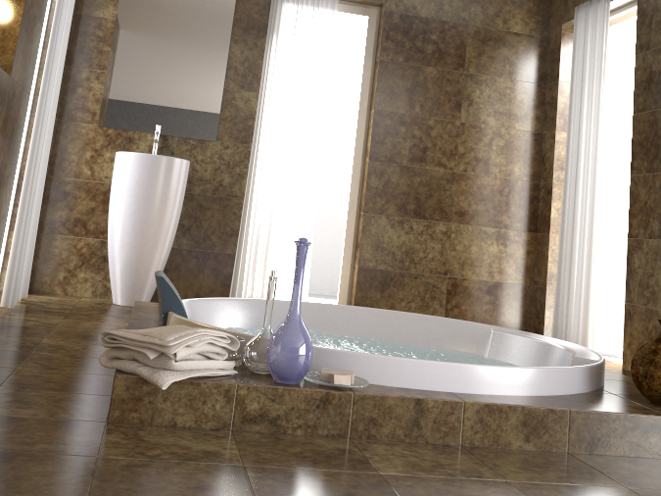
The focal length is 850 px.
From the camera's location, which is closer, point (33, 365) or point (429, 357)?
point (33, 365)

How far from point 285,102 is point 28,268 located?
1906 mm

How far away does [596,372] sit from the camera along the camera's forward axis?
3.14 m

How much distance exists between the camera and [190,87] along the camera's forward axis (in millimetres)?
5563

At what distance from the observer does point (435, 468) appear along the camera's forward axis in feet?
7.70

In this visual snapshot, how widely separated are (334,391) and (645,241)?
2.80m

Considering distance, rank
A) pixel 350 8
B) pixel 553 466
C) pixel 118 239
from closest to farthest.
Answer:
pixel 553 466, pixel 118 239, pixel 350 8

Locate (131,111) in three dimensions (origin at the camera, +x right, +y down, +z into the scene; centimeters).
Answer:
(-130, -88, 550)

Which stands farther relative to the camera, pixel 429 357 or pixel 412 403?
pixel 429 357

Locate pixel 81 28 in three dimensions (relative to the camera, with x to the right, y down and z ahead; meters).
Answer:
(-1.64, -1.42, 5.42)

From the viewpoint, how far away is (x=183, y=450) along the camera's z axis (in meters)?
2.24

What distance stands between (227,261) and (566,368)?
3.10m

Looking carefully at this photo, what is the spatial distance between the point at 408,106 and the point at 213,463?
13.4 feet

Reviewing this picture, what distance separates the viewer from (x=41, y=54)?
5.19 metres

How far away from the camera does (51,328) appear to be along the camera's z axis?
13.1 ft

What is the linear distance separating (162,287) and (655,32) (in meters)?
3.16

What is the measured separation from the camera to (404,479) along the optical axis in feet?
7.23

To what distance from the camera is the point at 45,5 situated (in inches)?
165

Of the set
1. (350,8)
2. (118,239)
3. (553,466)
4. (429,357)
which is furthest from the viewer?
(350,8)

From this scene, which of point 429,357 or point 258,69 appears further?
point 258,69

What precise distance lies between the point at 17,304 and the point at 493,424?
3.03 meters

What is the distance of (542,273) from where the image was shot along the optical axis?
5.98 meters

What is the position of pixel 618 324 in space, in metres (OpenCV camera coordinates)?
(1.90, 0.49, 5.79)
